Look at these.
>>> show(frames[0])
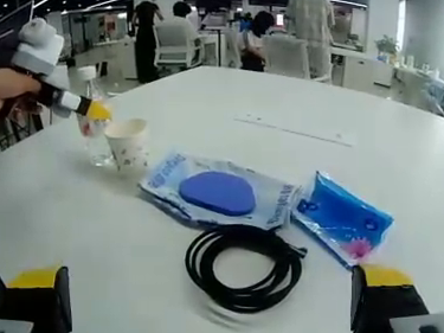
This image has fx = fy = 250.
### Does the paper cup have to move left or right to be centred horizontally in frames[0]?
right

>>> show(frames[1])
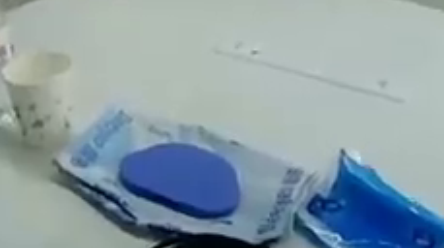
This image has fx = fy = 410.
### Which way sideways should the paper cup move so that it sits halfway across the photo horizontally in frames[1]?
right

